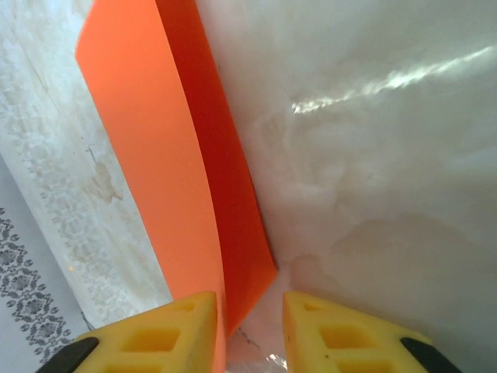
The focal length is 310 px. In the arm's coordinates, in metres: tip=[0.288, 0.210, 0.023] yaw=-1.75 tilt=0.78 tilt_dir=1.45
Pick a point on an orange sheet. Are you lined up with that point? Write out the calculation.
Orange sheet: at (144, 57)
Where the gripper would land if lowered straight down: (270, 288)
Error right in the picture ~ -0.048 m
Error up in the picture ~ 0.068 m
Picture right, in the arm's axes = (cos(yaw), sin(yaw)) = (cos(-1.75), sin(-1.75)) = (-0.178, -0.984)
Picture up, in the arm's axes = (-sin(yaw), cos(yaw)) = (0.984, -0.178)
Move = error right * picture right + error up * picture up = -0.048 * (-0.178, -0.984) + 0.068 * (0.984, -0.178) = (0.075, 0.035) m
Target = tip + move = (0.288, 0.210) + (0.075, 0.035) = (0.363, 0.245) m
Distance to move = sqrt(0.075**2 + 0.035**2) = 0.083 m
Lined up (within 0.02 m)? 0.083 >= 0.02, so no
